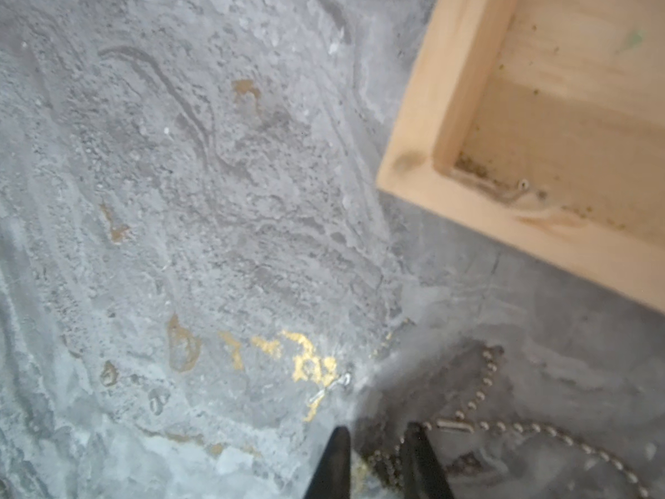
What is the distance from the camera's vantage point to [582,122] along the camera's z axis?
7.1cm

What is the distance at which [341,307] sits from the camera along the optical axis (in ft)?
0.333

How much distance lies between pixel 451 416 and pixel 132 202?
113 mm

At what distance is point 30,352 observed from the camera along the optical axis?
155mm

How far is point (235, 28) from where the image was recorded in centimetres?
10.9

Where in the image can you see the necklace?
(533, 429)

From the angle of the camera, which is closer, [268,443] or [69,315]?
[268,443]

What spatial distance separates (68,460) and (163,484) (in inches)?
1.73

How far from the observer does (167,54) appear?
0.119 metres

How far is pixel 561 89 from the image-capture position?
72mm

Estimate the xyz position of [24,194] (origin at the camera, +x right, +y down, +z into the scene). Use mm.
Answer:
(-109, -19, 149)

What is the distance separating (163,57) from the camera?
0.392ft

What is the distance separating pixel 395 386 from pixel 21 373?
14.6cm

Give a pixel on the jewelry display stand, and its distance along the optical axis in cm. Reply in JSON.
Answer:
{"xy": [445, 78], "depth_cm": 5.3}

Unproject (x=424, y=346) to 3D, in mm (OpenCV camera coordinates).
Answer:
(24, 23, 93)

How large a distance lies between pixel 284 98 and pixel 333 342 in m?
0.064

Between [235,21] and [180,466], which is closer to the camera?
[235,21]

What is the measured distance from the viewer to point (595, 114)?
70 millimetres

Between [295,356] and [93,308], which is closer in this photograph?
[295,356]
